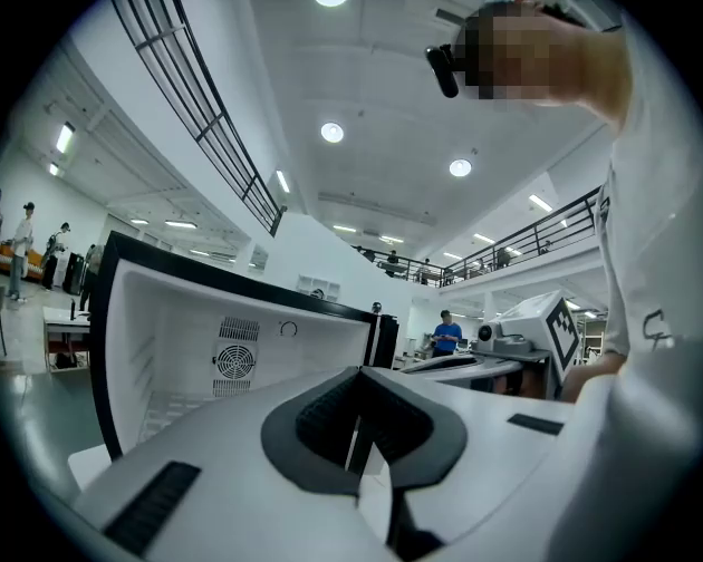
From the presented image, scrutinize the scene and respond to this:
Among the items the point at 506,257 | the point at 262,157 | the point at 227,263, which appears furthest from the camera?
the point at 227,263

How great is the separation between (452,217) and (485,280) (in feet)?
8.186

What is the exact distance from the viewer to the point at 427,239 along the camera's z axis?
20.520 feet

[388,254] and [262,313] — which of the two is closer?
[262,313]

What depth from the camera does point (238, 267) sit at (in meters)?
3.222

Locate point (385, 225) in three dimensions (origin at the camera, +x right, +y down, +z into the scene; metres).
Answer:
(1.295, -2.121, 6.198)

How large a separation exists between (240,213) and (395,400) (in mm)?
3766

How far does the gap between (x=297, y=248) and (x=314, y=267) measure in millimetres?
676

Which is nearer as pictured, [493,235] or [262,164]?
[262,164]

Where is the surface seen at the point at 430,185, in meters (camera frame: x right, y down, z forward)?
(2.197, -2.702, 4.114)

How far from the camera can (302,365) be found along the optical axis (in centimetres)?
42.6

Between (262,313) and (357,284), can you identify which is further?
(357,284)

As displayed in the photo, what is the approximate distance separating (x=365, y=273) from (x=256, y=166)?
11.707 feet

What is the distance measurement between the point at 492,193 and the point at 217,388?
5949mm

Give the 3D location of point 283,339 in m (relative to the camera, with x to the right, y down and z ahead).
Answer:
(-0.176, 0.153, 0.411)

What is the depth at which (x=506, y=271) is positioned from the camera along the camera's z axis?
2.972 meters

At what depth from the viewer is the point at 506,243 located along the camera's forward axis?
3388 millimetres

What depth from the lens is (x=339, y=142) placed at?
3.522 meters

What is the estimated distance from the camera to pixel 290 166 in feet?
13.162

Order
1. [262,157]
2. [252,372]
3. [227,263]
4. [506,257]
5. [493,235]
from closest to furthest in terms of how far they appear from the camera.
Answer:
[252,372] < [262,157] < [506,257] < [227,263] < [493,235]

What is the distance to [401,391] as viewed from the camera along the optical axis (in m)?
0.070

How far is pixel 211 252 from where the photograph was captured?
3996mm

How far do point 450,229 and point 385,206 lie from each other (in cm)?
250.2
